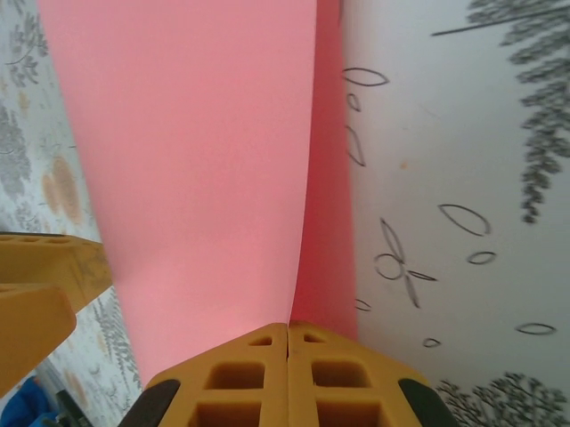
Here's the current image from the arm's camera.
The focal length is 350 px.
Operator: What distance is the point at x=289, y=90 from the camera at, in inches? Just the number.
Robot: 3.4
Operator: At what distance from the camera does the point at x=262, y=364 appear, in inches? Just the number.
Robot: 2.8
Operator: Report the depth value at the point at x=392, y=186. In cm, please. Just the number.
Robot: 7.6
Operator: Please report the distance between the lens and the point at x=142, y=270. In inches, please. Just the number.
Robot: 6.4
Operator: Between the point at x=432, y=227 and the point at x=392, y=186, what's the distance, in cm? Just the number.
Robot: 1.2
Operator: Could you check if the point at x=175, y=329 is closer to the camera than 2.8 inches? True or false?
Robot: False
